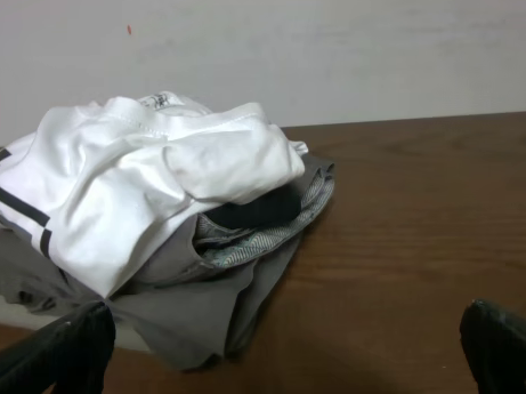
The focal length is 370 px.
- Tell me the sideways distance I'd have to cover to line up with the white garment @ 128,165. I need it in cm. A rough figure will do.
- left by 10 cm
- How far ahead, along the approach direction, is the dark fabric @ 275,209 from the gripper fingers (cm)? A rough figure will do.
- 18 cm
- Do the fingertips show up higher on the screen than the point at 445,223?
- no
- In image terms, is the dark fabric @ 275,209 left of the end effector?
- yes
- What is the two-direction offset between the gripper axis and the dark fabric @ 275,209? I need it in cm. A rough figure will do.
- left by 1 cm; down by 7 cm
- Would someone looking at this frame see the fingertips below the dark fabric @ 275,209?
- yes
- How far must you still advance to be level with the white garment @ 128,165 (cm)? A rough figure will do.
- 15 cm
